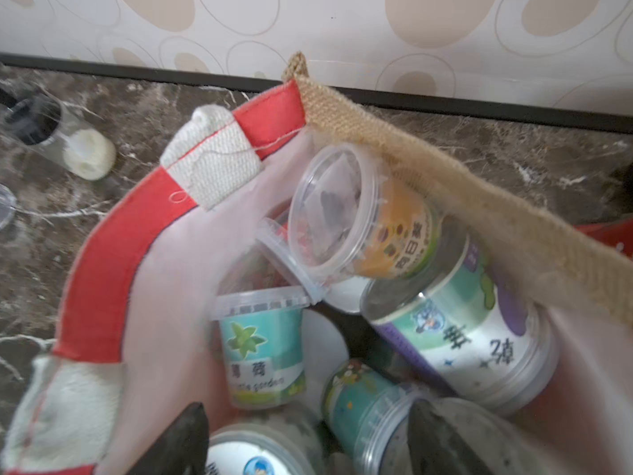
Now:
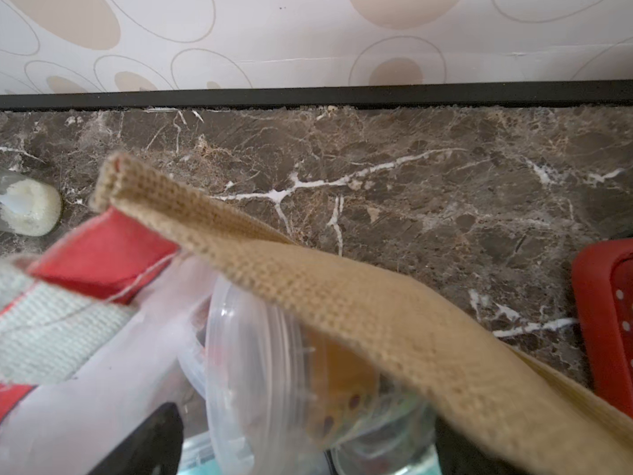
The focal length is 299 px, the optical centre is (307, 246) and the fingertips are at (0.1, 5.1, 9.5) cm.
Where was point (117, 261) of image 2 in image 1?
[272, 124]
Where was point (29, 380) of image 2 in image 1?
[196, 197]
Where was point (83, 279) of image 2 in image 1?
[251, 131]
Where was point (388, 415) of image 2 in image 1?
[412, 260]
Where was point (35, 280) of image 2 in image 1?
[234, 119]
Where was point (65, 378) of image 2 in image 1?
[206, 209]
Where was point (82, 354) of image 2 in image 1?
[224, 192]
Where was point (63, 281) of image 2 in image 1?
[243, 127]
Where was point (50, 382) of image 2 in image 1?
[203, 207]
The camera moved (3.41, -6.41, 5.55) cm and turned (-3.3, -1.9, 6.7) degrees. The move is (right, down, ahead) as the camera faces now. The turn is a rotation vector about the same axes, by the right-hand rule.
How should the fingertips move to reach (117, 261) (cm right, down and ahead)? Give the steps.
Same point in image 1: (272, 124)
Lens distortion: small, but non-square pixels can throw off triangulation
Estimated depth ≈ 8.4 cm
Right of the camera = (x − centre x) × depth / focal length = (117 − 307) × 8.4 / 299 = -5.3 cm
Down from the camera = (y − centre y) × depth / focal length = (261 − 246) × 8.4 / 299 = 0.4 cm
Offset = (right, down, depth) − fingertips = (-5.3, 0.4, 8.4) − (0.1, 5.1, 9.5) = (-5.4, -4.7, -1.1) cm
Would closing now pinch that exact spot? no
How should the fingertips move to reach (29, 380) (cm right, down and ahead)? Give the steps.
Same point in image 1: (196, 197)
Lens distortion: small
Without the rotation = (196, 197) rotated by (3.3, 1.9, -6.7) degrees = (200, 193)
Parallax in y = 193 − 380 = -187 px
Pixels from centre = 193 − 246 = -53 px
Depth = (focal length × move down − pixels from centre × move ahead) / parallax = (299 × (-6.41) − (-53) × 5.55) / (-187) = (-1916.59 − (-294.15)) / (-187) = -1622.44 / (-187) = 8.7 cm
Right of the camera ≈ -8.1 cm
Down from the camera ≈ 3.6 cm
Offset = (right, down, depth) − fingertips = (-8.1, 3.6, 8.7) − (0.1, 5.1, 9.5) = (-8.2, -1.5, -0.8) cm
Would closing now pinch that exact spot? no
